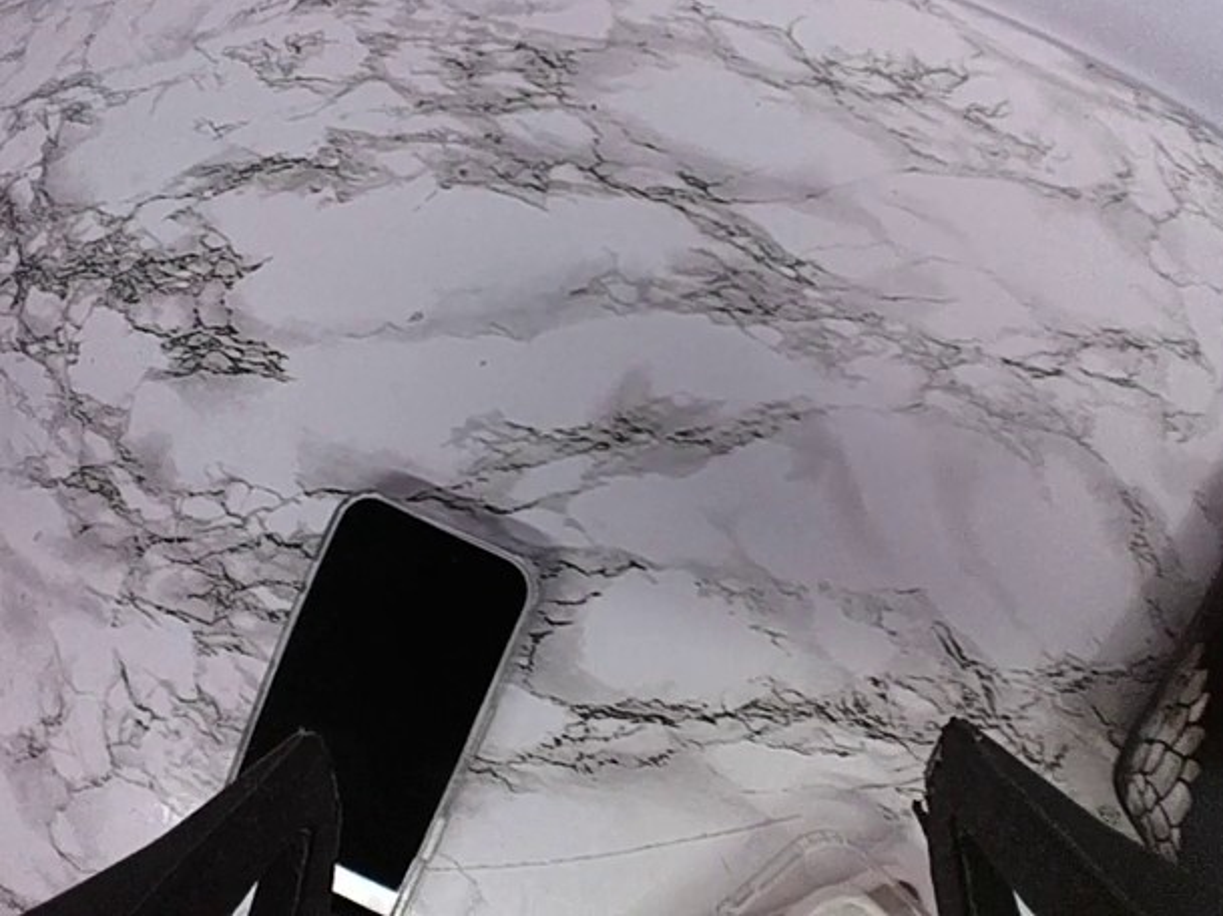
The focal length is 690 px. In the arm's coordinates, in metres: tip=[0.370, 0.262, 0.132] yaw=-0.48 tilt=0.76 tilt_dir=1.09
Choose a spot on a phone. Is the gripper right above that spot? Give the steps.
Phone: at (394, 649)
Where the gripper would land: (630, 707)
Offset right in the picture: about -0.075 m
Offset up in the picture: about 0.018 m
Picture right, in the arm's axes = (cos(yaw), sin(yaw)) = (cos(-0.48), sin(-0.48)) = (0.887, -0.462)
Picture up, in the arm's axes = (-sin(yaw), cos(yaw)) = (0.462, 0.887)
Move = offset right * picture right + offset up * picture up = -0.075 * (0.887, -0.462) + 0.018 * (0.462, 0.887) = (-0.058, 0.051) m
Goal = tip + move = (0.370, 0.262) + (-0.058, 0.051) = (0.312, 0.313) m
Length of the move = sqrt((-0.058)^2 + 0.051^2) = 0.077 m
Lined up (within 0.02 m)? 0.077 >= 0.02, so no
